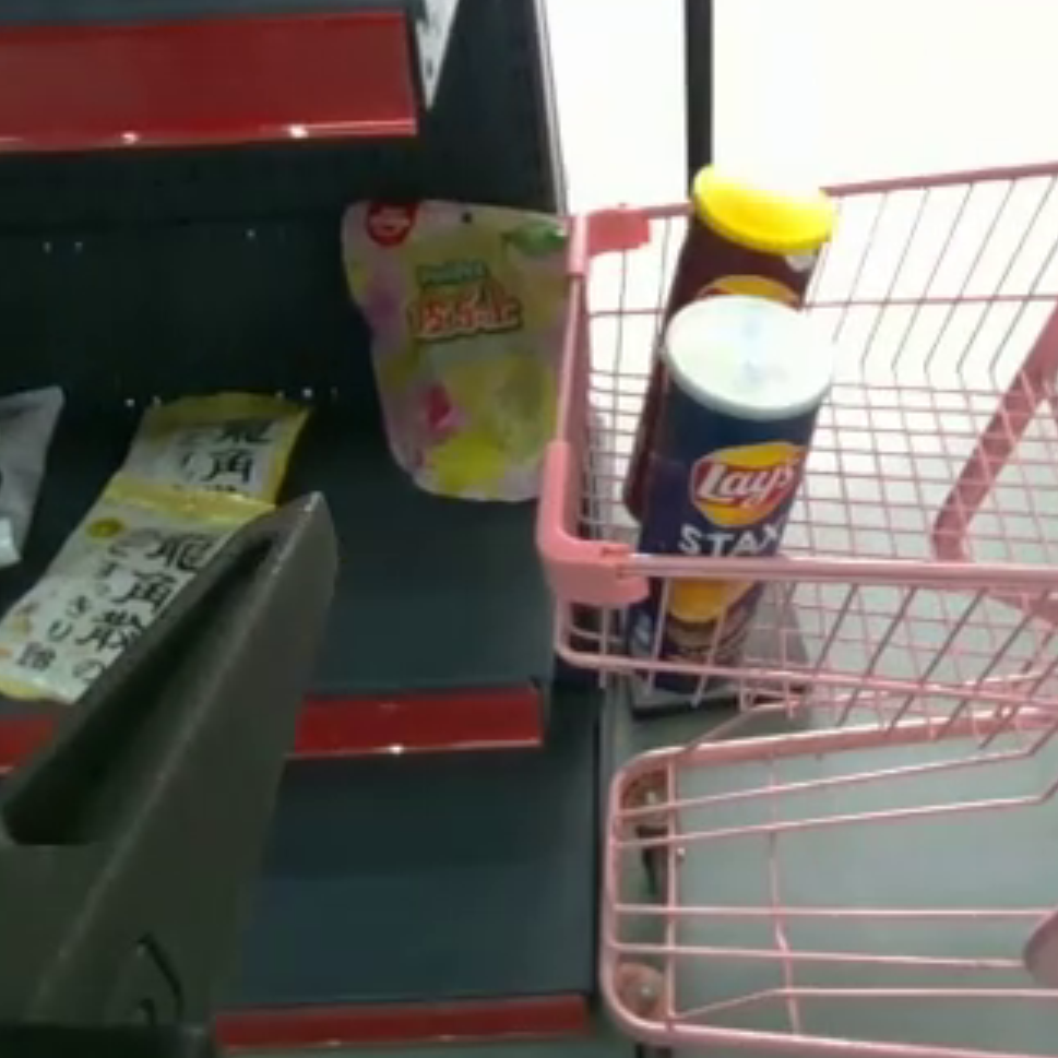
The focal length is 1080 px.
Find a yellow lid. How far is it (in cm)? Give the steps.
Pixel: (768, 221)
Edges: (692, 200), (830, 228)
Size in the image = sqrt((830 - 692)**2 + (228 - 200)**2) = 141 px
Physical size ~ 6.6 cm
Distance = focal length * physical size / size in the image = 1080 * 6.6 / 141 = 50.6 cm
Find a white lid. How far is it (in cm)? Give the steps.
Pixel: (745, 352)
Edges: (666, 357), (833, 357)
Size in the image = 833 - 666 = 167 px
Physical size ~ 6.7 cm
Distance = focal length * physical size / size in the image = 1080 * 6.7 / 167 = 43.3 cm
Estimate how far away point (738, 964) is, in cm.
107.3
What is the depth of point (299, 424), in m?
0.845
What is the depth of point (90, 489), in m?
0.820
